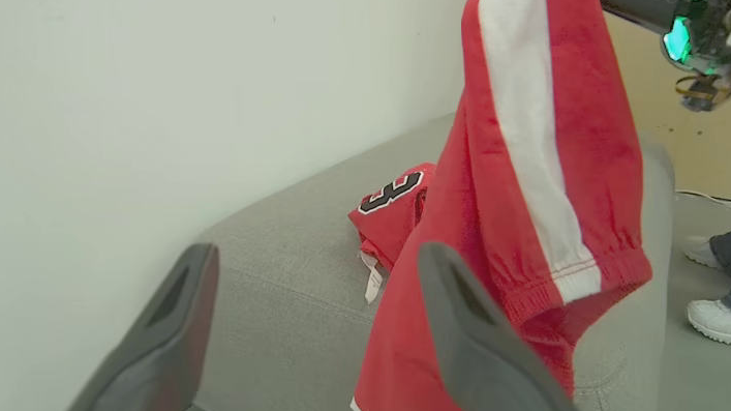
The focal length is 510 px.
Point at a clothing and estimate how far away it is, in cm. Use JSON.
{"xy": [532, 202], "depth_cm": 26.4}
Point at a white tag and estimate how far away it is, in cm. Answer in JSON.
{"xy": [367, 259], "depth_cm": 53.2}
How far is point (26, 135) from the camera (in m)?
0.503
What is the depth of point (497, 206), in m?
0.269
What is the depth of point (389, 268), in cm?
52.0
